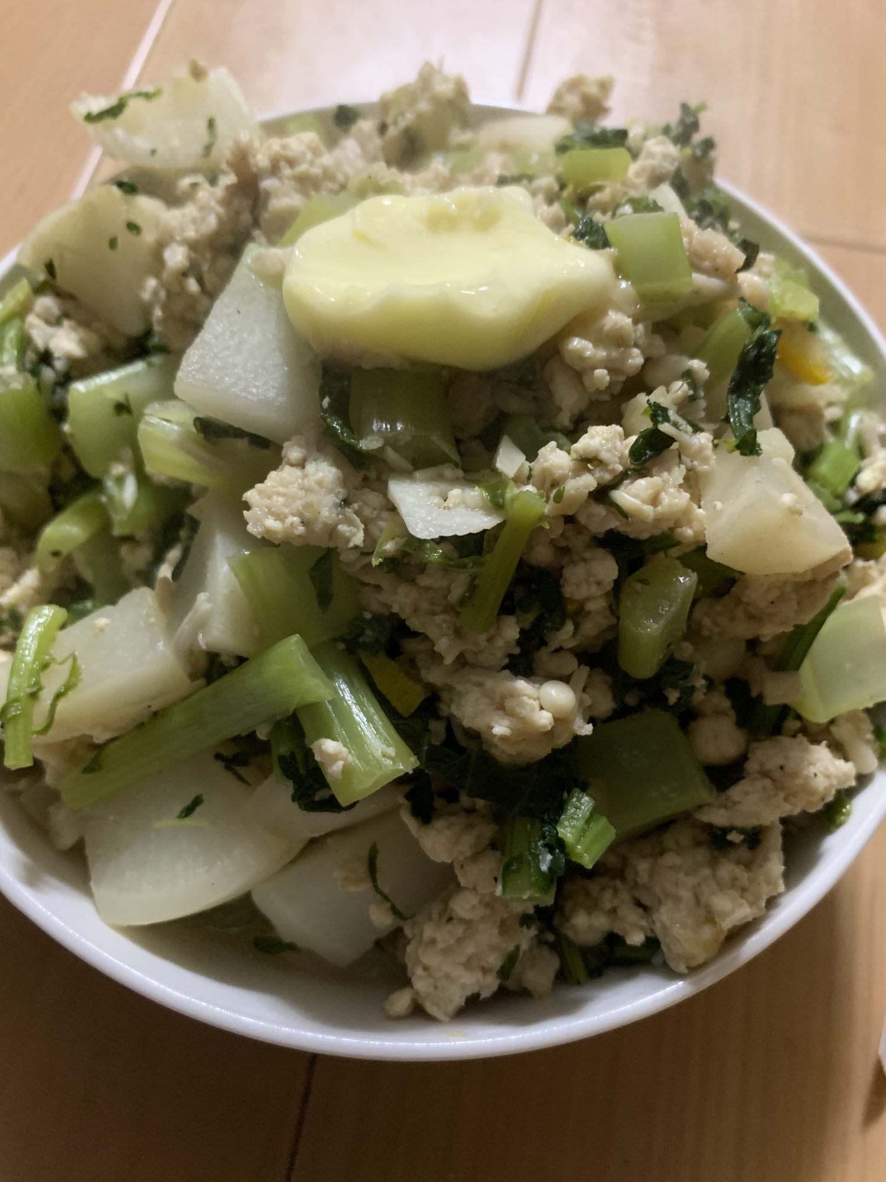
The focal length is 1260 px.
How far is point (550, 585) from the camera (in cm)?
17.4
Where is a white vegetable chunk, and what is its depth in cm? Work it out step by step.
Location: (176, 848)
Edges: (91, 870), (299, 841)
Apparent span = √((299 − 91)² + (870 − 841)²) = 210 px
Physical span ≈ 3.0 cm
Distance = focal length × physical span ÷ apparent span = 1260 × 3.0 ÷ 210 = 18.0 cm
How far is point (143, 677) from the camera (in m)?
0.179
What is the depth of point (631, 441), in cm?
17.1
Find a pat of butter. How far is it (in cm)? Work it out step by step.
Location: (439, 280)
Edges: (283, 282), (612, 275)
Apparent span = √((612 − 283)² + (282 − 275)²) = 329 px
Physical span ≈ 4.5 cm
Distance = focal length × physical span ÷ apparent span = 1260 × 4.5 ÷ 329 = 17.2 cm
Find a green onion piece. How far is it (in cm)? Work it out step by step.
Location: (201, 721)
Edges: (61, 796), (314, 662)
Apparent span = √((314 − 61)² + (796 − 662)²) = 286 px
Physical span ≈ 4.0 cm
Distance = focal length × physical span ÷ apparent span = 1260 × 4.0 ÷ 286 = 17.6 cm
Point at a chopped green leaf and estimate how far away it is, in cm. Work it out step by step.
Location: (377, 887)
Edges: (370, 846), (400, 922)
Apparent span = √((400 − 370)² + (922 − 846)²) = 82 px
Physical span ≈ 1.2 cm
Distance = focal length × physical span ÷ apparent span = 1260 × 1.2 ÷ 82 = 18.4 cm
